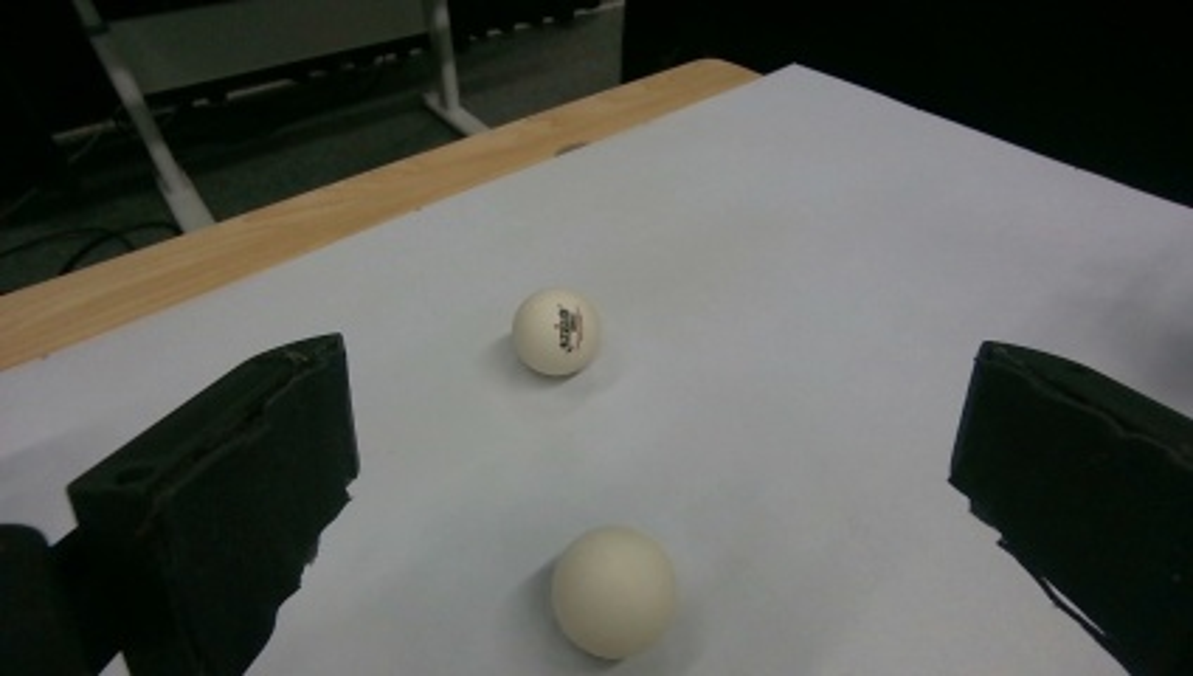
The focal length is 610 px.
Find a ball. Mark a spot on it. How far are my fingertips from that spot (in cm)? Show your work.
Where the fingertips would meet: pixel (648, 379), depth ~ 11.4 cm
Ball: pixel (614, 573), depth ~ 18.5 cm
Forward = object depth - fingertip depth = 18.5 - 11.4 = 7.1 cm
Right of the fingertips ~ -0.4 cm
Down from the fingertips ~ 6.3 cm
Distance = sqrt(forward**2 + right**2 + down**2) = sqrt(7.1**2 + (-0.4)**2 + 6.3**2) = 9.5 cm
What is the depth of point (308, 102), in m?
1.892
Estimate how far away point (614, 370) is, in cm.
29.4
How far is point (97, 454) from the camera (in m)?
0.250
